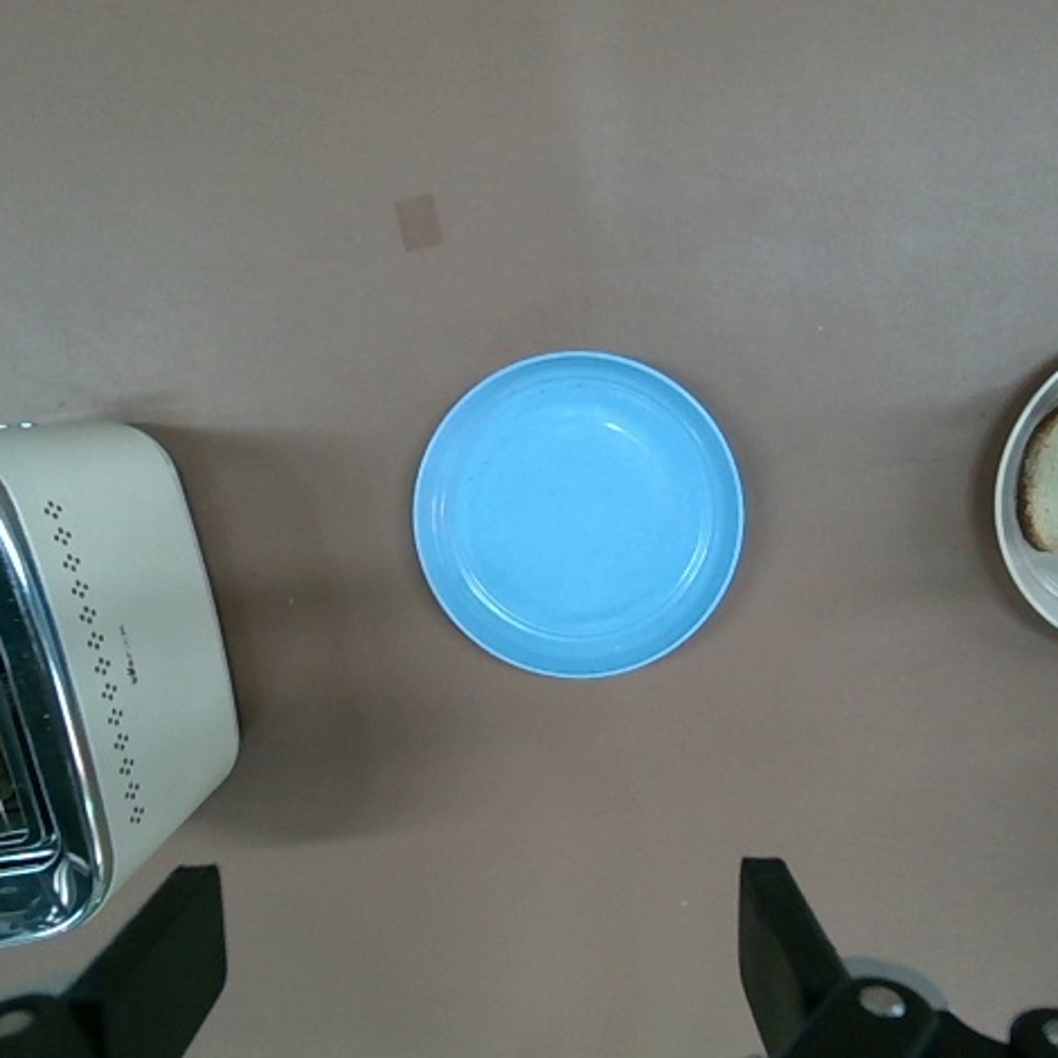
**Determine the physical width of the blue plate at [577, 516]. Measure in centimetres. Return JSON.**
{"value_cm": 19.8}

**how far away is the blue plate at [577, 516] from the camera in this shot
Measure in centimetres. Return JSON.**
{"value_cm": 54.2}

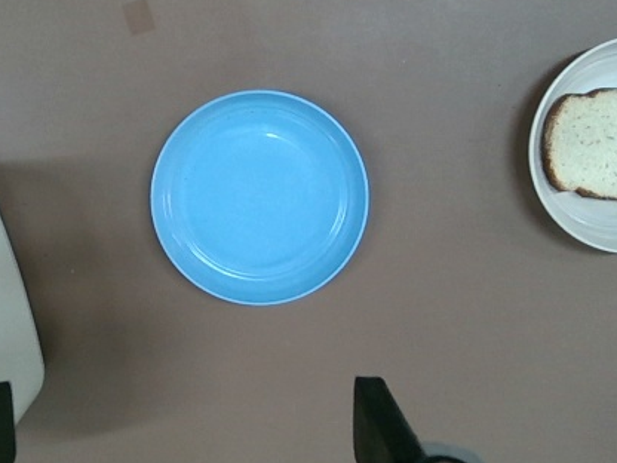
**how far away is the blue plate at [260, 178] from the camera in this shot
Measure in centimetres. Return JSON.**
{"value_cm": 53.9}

